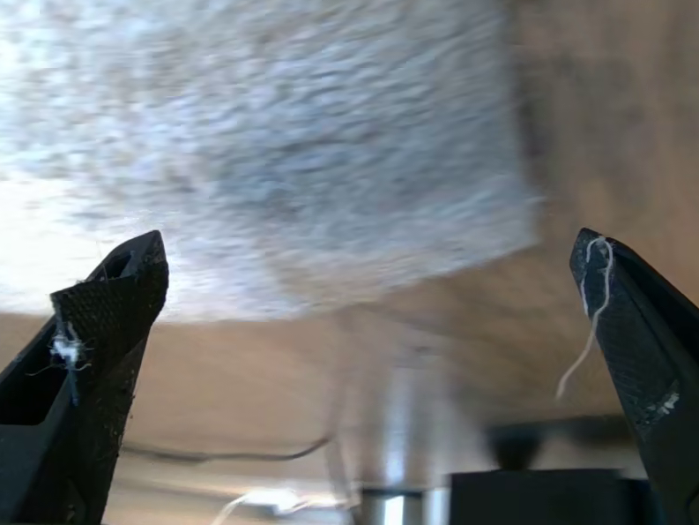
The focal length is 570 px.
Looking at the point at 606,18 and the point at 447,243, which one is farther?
the point at 447,243

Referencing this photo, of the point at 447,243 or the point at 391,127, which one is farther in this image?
the point at 447,243

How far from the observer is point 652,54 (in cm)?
13.6

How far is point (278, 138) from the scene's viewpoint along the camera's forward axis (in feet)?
0.567

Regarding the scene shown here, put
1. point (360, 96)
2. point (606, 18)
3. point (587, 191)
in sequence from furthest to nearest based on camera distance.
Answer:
point (587, 191)
point (360, 96)
point (606, 18)

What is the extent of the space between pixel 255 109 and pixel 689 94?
11.2cm

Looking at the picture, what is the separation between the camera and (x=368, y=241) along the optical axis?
0.229 m

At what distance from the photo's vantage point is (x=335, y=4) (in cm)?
12.7

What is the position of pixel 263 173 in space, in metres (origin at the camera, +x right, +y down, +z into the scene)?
(-0.029, -0.029, 0.190)

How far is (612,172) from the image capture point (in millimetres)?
181

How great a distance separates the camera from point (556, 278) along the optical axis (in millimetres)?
245

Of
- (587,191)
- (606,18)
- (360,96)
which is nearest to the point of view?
(606,18)

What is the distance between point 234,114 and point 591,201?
0.120m

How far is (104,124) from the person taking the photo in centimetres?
16.9

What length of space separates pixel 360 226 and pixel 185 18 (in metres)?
0.106

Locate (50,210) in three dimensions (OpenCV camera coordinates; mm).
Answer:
(-116, -20, 217)

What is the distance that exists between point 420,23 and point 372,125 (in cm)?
3.9

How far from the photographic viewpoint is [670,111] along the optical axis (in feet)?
0.505

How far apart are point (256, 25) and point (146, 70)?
0.035 meters

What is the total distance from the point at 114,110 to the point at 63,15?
3.5 cm

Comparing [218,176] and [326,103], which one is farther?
[218,176]

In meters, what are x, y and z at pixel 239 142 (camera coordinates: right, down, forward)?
(-0.034, -0.036, 0.175)

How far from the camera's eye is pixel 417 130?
0.166 m
